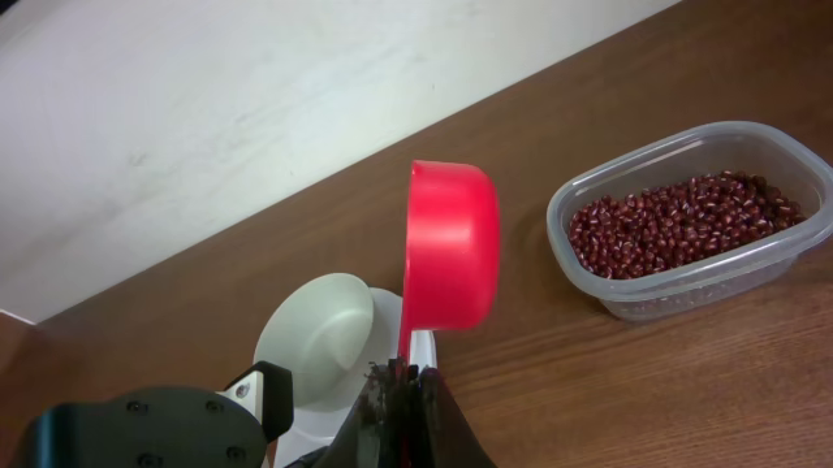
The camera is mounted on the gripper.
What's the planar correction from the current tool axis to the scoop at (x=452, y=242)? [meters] Right: 0.009 meters, then up: 0.029 meters.
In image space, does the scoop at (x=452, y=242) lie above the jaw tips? Yes.
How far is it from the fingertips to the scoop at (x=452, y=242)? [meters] Approximately 0.034 meters.
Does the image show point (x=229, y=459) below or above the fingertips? Below.
